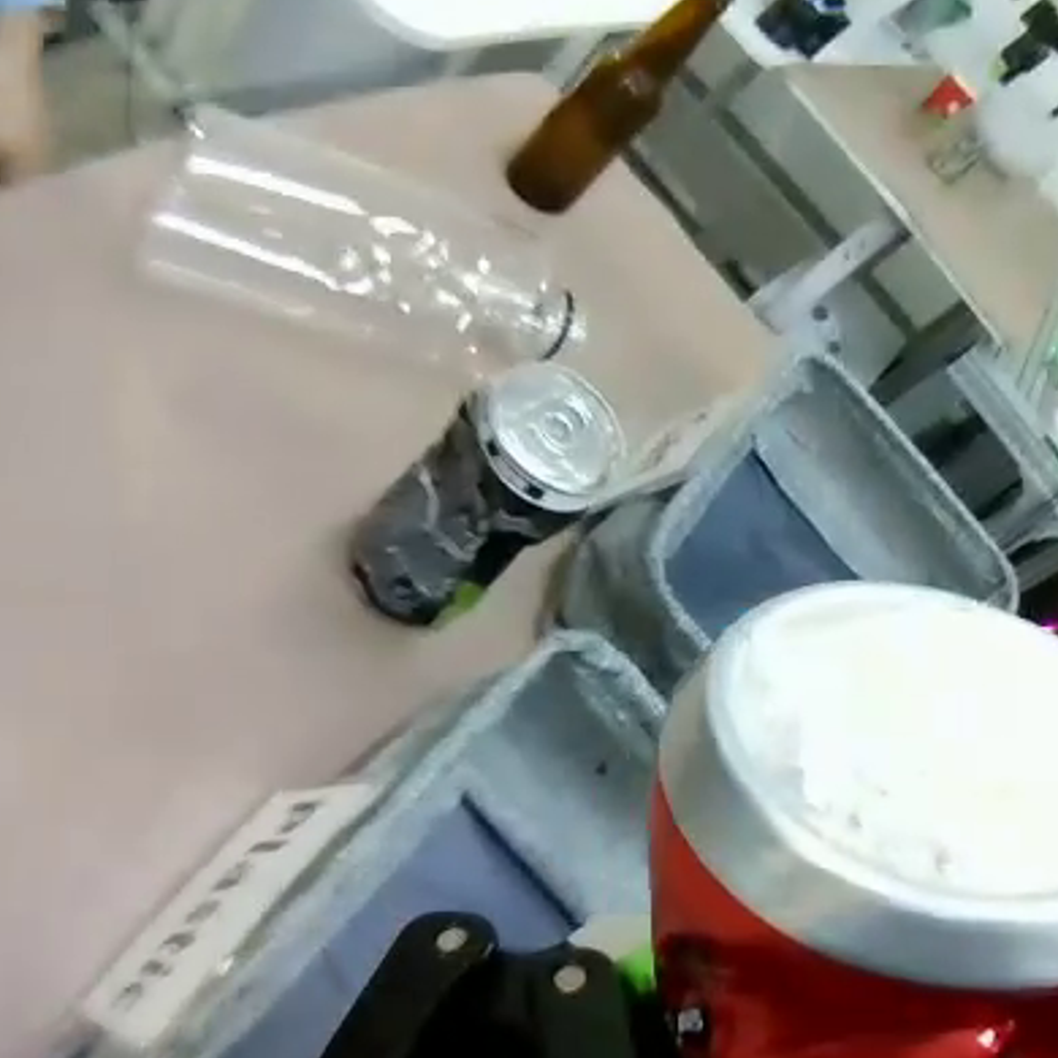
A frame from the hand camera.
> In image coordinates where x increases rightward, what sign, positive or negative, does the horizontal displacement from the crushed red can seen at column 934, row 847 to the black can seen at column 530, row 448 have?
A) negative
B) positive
A
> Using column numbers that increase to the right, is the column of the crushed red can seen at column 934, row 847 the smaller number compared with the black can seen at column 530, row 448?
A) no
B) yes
A
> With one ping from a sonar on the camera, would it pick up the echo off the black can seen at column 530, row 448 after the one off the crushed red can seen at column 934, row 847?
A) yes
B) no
A
